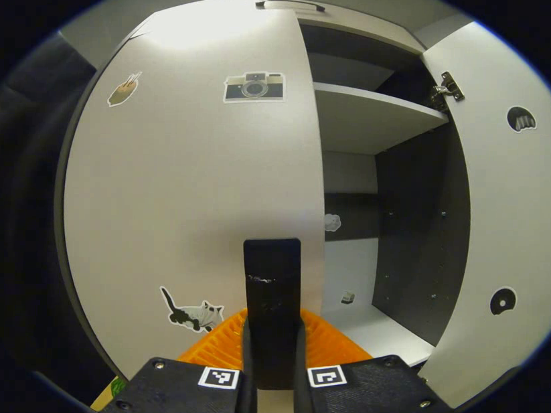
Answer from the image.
Query: From the camera, how far is the spot at (231, 304) (cm)?
Result: 14.7
Query: From the camera, how far is the spot at (356, 167) (cm)?
Result: 47.4
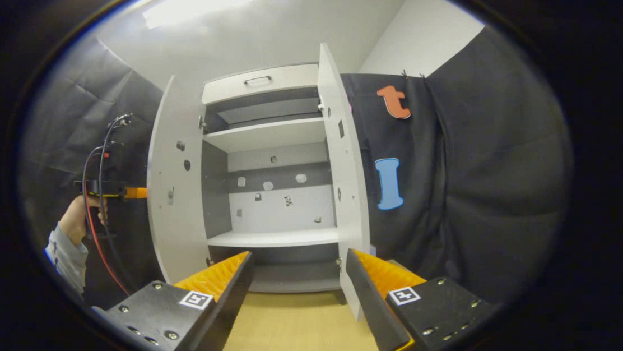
Query: From the camera, how far is the spot at (324, 166) (cm)?
Result: 89.4
Query: From the camera, how far is the spot at (184, 238) (cm)?
Result: 40.0
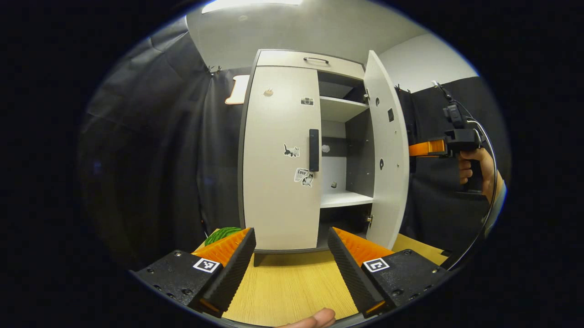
Query: From the camera, how far is the spot at (278, 63) (cm)?
Result: 45.1
Query: From the camera, how far is the spot at (365, 183) (cm)?
Result: 59.5
